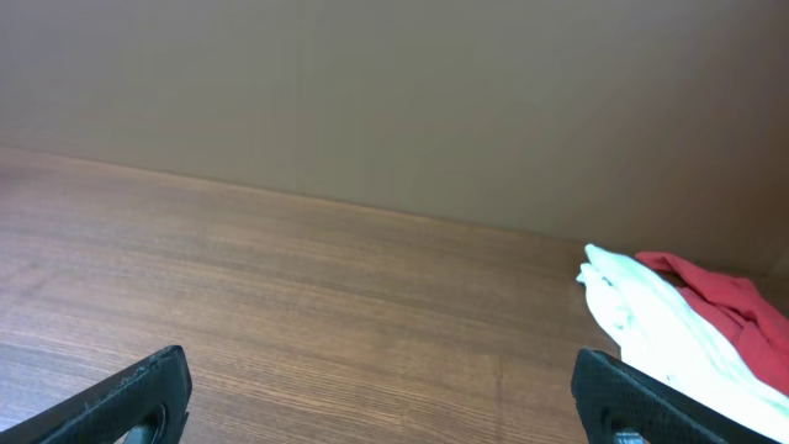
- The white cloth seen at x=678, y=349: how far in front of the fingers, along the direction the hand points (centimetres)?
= 21.2
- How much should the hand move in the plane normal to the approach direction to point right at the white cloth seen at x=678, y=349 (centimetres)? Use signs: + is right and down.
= [26.3, 18.7]
